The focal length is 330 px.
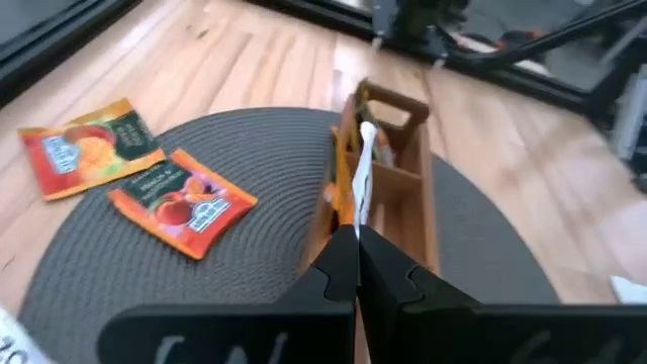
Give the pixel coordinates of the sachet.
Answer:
(358, 177)

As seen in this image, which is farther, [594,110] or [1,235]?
[594,110]

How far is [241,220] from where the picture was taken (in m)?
0.232

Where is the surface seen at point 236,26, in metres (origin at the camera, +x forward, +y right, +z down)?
(0.422, -0.117, -0.205)

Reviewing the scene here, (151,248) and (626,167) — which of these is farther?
(626,167)

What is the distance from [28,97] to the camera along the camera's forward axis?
250 mm

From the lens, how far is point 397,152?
31.0 cm

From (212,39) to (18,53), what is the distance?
180 mm

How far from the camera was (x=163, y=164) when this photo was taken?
0.241 metres

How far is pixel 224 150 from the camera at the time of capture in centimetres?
27.2

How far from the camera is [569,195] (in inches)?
15.45

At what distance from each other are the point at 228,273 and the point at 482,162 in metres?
0.314

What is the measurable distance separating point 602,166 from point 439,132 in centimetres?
27.7

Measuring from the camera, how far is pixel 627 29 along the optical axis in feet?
1.657

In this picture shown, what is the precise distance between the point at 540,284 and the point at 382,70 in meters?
0.327

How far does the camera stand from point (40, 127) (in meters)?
0.229

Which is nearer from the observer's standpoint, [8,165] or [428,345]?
[428,345]

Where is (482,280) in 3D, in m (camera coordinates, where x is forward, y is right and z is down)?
(0.263, 0.126, 0.077)
